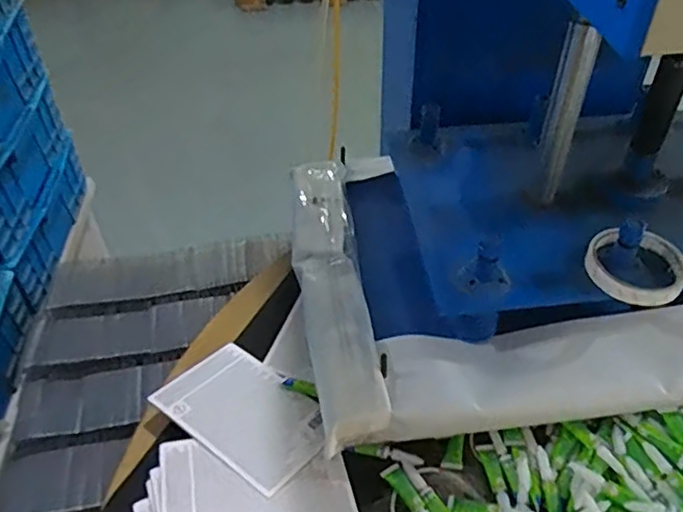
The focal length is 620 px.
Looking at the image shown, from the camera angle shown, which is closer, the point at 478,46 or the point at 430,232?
the point at 430,232

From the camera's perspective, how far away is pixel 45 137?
3.426ft

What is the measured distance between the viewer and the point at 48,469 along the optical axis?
2.458 ft

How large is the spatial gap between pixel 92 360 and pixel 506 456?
562mm

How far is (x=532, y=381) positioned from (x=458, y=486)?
124mm

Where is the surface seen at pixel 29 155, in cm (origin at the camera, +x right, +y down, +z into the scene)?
(-48.9, -15.8, 98.6)

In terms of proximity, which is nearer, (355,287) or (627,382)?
(627,382)

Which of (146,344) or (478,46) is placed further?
(146,344)

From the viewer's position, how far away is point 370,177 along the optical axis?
2.572ft

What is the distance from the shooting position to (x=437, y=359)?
0.581 m

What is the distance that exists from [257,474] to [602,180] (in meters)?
0.463

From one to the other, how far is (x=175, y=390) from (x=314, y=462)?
0.164m

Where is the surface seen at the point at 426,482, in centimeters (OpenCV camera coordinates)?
(8.0, 21.4, 58.0)

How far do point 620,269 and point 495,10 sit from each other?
35.2cm

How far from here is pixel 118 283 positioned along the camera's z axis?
0.942m

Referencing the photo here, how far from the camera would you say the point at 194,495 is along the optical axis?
1.808 feet

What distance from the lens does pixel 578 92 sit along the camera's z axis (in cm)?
55.9

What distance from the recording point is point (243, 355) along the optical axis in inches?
27.17

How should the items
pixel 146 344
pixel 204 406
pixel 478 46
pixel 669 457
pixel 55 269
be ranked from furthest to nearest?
pixel 55 269, pixel 146 344, pixel 478 46, pixel 204 406, pixel 669 457

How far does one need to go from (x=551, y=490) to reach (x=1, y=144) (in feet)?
2.767

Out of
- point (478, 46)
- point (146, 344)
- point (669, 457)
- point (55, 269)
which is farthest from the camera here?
point (55, 269)

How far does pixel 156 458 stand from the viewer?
0.593 meters

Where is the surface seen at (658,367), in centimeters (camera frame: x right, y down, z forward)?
(29.5, 10.4, 56.2)
